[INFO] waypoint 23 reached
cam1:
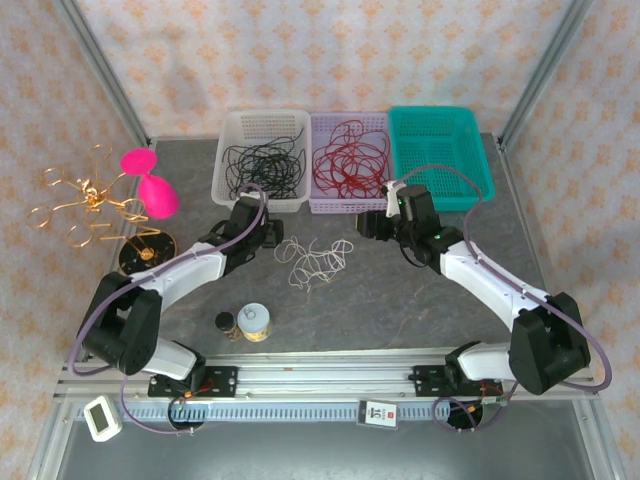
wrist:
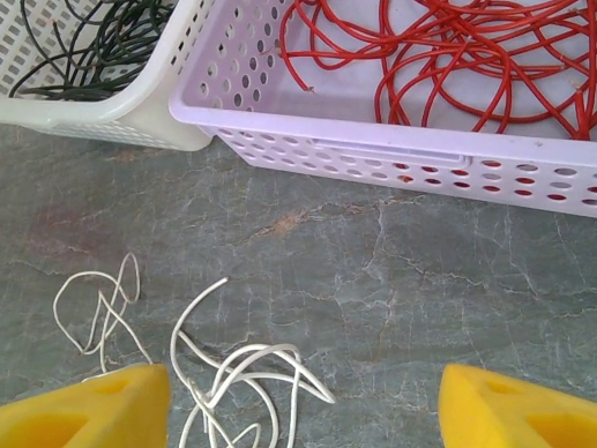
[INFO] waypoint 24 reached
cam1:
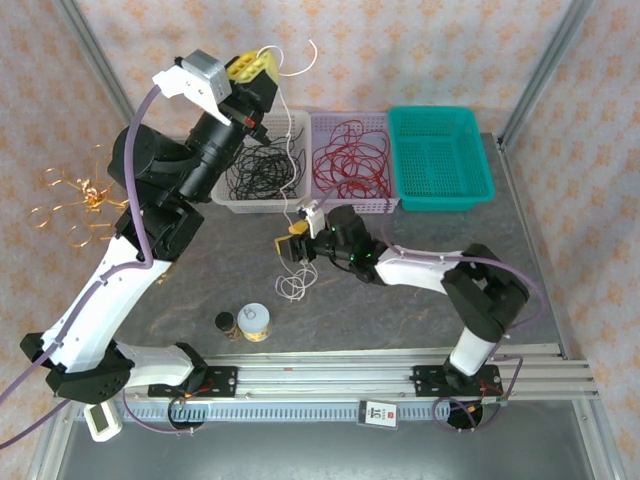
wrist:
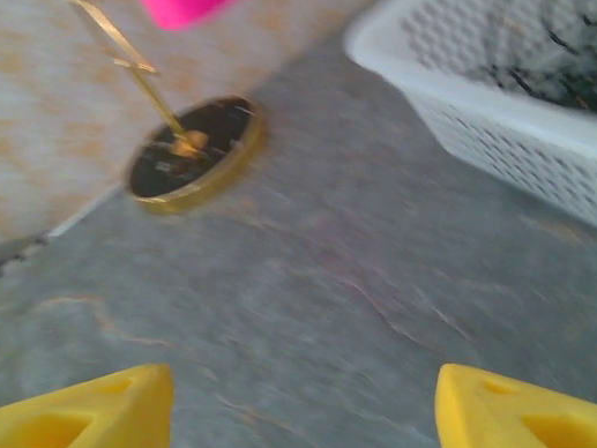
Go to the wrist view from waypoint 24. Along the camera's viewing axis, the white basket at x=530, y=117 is 175 mm out.
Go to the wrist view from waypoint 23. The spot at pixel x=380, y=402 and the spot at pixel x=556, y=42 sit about 229 mm from each other.
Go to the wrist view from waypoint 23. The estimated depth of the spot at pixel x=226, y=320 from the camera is 281 mm.
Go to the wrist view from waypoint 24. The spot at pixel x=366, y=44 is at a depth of 270 mm.
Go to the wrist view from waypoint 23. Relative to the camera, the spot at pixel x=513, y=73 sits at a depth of 266 mm.
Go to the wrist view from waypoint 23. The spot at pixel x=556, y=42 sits 261 mm from the camera.
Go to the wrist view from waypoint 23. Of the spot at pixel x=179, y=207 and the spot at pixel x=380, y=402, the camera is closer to the spot at pixel x=380, y=402.
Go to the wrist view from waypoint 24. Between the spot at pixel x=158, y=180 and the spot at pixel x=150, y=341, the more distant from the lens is the spot at pixel x=158, y=180.
